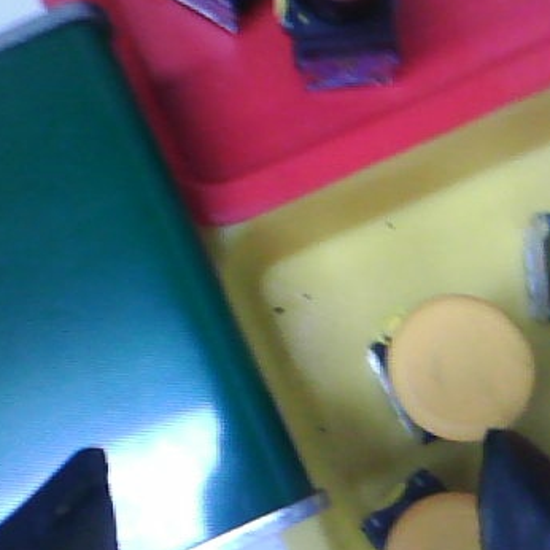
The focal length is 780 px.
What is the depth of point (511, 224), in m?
0.289
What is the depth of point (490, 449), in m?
0.109
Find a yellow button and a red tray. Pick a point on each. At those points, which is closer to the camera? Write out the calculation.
Yellow button: at (461, 361), depth ~ 20.6 cm
Red tray: at (511, 7), depth ~ 30.0 cm
Depths: 20.6 < 30.0
Answer: yellow button
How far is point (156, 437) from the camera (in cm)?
21.3
